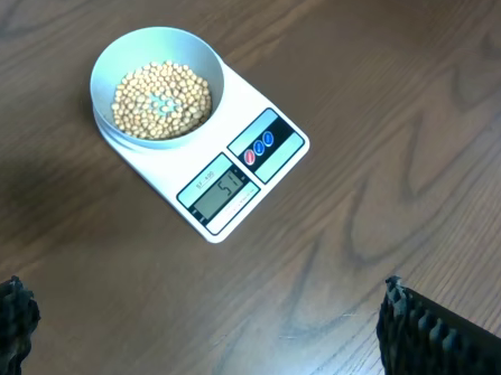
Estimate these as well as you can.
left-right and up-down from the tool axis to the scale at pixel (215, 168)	right: 0.5 cm and down: 8.0 cm
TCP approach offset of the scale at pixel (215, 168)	26.2 cm
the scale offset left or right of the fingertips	right: 0.5 cm
